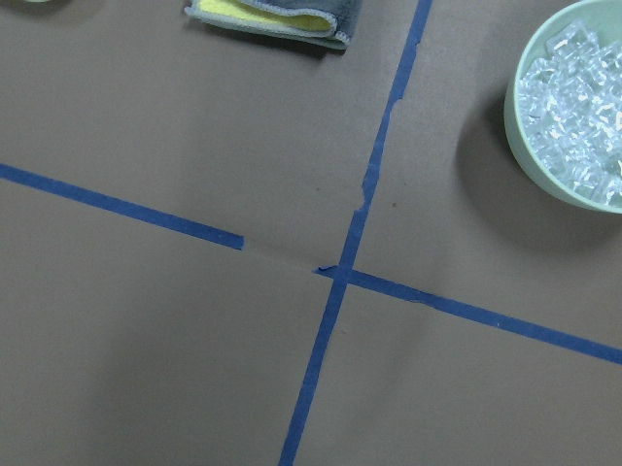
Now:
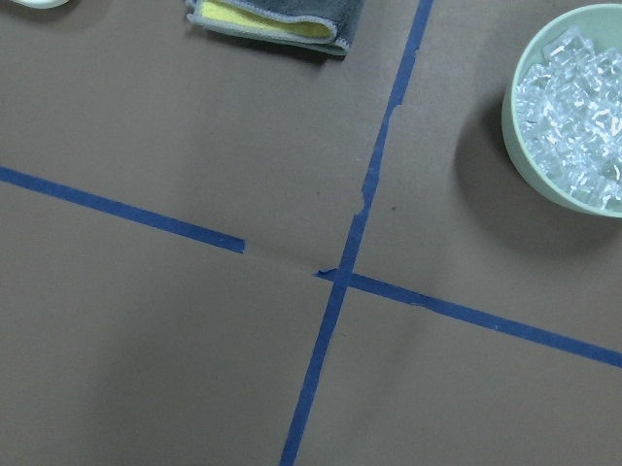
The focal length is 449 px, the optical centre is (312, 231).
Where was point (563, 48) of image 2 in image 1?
[566, 41]
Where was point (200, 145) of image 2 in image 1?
[198, 140]
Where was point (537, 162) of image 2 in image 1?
[540, 157]
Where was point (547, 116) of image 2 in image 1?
[550, 110]
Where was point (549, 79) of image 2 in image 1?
[552, 73]
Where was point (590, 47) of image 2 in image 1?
[594, 40]
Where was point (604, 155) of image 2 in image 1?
[607, 151]
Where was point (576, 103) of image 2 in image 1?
[580, 97]
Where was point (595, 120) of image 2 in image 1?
[599, 115]
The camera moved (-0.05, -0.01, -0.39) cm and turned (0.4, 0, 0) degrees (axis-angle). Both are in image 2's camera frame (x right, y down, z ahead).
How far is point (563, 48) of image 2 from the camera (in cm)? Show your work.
In image 1: (566, 41)
Lens distortion: small
With the camera's turn undone = (566, 41) rotated by (-0.4, 0, 0) degrees = (565, 45)
Shift in y = 45 - 48 = -3 px, too small to triangulate
Depth by eye ~ 29.7 cm
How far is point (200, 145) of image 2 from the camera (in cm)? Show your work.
In image 1: (198, 140)
Lens distortion: small
With the camera's turn undone = (198, 140) rotated by (-0.4, 0, 0) degrees = (198, 143)
Shift in x = 198 - 200 = -2 px, too small to triangulate
Depth by eye ~ 32.0 cm
